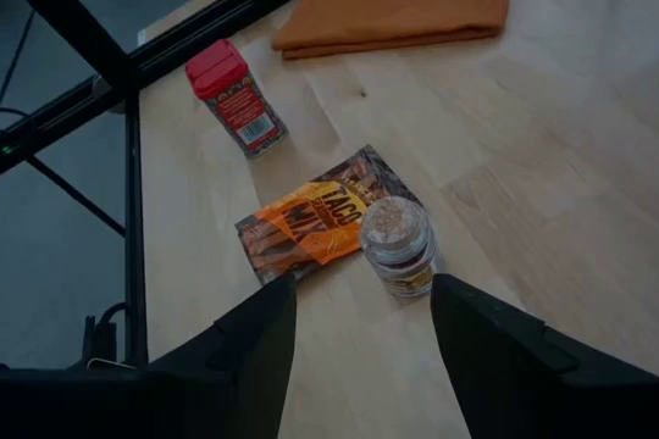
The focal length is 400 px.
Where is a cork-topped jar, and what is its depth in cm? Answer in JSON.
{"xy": [397, 242], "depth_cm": 20.4}
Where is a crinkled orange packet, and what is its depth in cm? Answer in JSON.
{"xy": [316, 226], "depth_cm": 28.5}
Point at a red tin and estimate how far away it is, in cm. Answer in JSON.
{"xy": [234, 99], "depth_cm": 32.3}
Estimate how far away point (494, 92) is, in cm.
30.8
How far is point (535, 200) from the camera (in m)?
0.249
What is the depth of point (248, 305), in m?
0.083
